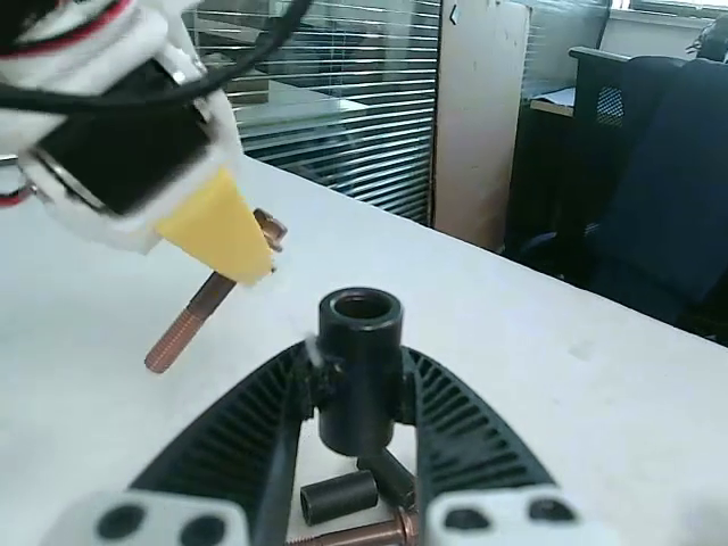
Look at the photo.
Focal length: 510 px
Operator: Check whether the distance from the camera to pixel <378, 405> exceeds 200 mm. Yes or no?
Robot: no
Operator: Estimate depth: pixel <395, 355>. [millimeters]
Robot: 120 mm
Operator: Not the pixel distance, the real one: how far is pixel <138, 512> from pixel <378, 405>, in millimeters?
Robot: 59 mm
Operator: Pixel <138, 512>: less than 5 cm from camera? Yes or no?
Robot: no
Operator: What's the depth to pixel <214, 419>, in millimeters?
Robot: 98 mm
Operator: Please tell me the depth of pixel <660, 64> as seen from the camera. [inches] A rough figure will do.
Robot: 18 in
